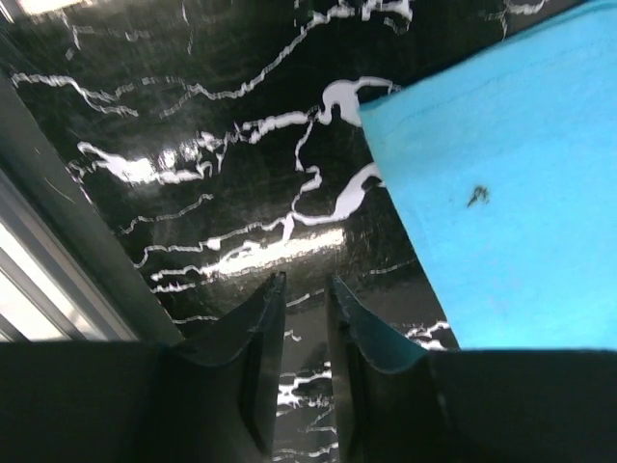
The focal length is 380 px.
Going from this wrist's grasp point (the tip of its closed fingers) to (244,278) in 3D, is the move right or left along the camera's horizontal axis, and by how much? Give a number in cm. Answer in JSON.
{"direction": "left", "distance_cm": 3.4}

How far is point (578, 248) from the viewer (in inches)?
8.45

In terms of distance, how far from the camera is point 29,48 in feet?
0.436

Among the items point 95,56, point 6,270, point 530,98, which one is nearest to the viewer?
point 95,56

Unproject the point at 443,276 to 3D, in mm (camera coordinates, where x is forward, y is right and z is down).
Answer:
(217, 78, 24)

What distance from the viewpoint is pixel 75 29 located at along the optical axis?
131mm

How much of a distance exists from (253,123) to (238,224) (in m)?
0.051

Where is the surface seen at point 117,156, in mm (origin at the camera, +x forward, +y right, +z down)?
(159, -82, -33)

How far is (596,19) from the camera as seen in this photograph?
0.478 feet

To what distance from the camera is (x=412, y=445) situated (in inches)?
1.59

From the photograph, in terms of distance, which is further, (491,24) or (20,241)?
(20,241)

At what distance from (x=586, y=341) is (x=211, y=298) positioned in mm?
265

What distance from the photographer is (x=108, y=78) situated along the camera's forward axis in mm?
141

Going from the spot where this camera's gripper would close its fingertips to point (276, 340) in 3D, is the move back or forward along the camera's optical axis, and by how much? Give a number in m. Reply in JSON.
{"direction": "back", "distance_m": 0.046}

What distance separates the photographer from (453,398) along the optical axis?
31 mm

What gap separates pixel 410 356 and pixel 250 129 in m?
0.117

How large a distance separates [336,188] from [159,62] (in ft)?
0.294

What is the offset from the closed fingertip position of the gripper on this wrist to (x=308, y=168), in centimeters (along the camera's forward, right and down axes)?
(2.1, 0.1, -4.9)

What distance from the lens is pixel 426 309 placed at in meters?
0.232

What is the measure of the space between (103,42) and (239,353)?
0.128m

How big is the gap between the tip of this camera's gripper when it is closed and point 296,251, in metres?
0.049

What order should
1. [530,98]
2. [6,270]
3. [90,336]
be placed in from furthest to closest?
[90,336] > [6,270] > [530,98]

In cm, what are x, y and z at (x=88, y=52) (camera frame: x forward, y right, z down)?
(13.5, -8.1, -6.6)

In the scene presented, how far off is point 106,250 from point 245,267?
0.258 ft

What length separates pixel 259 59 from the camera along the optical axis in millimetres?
142

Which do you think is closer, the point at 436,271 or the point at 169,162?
the point at 169,162

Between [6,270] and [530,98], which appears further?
[6,270]
